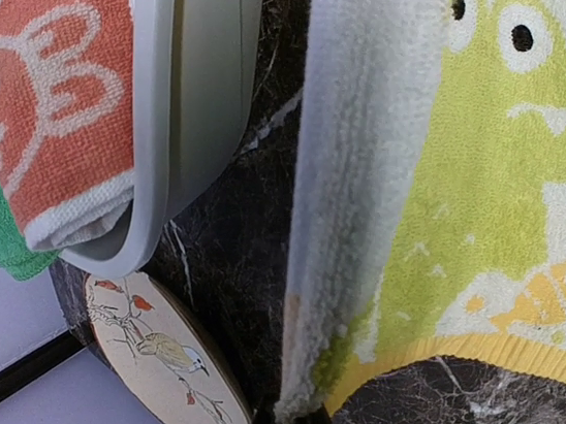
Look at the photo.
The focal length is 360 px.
**distance camera the towel at 458,175
Answer in inches. A rough figure will do.**
4

**How far away from the viewer does the surface at 476,381 sit? Answer in inches. A rough figure will do.**
6

**Taking depth into account, what's the distance between the round bird coaster at 159,356 and the towel at 458,175? Answer in inches. A rough figure will do.**
11

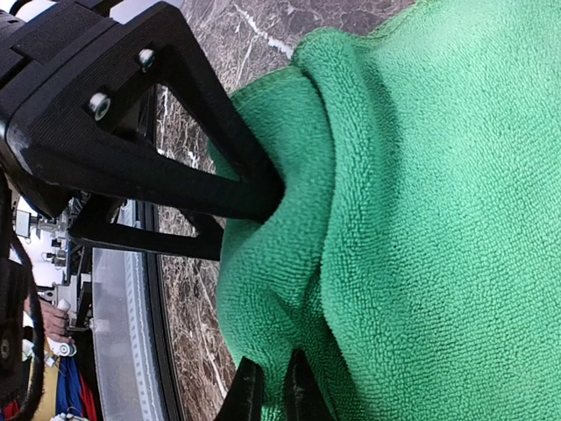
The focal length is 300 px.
**distance camera the surface at 101,188
Answer in inches. A rough figure will do.**
3

**How far away from the viewer does the green towel at 422,219 sit? Answer in inches. A rough figure will do.**
3

**Taking depth into account, what's the distance between the surface at 306,326 and the green towel at 422,219? Answer in inches. A rough figure will do.**
2

